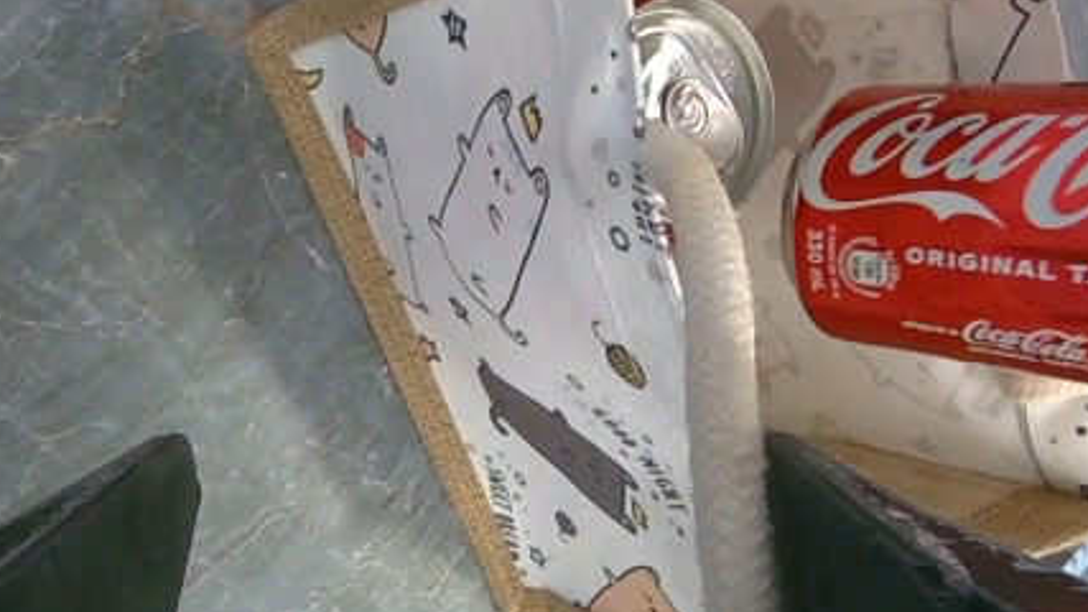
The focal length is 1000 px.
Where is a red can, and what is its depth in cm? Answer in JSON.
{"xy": [1066, 230], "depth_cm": 19.5}
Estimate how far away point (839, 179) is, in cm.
23.7
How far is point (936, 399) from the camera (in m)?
0.309
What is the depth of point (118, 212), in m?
0.281
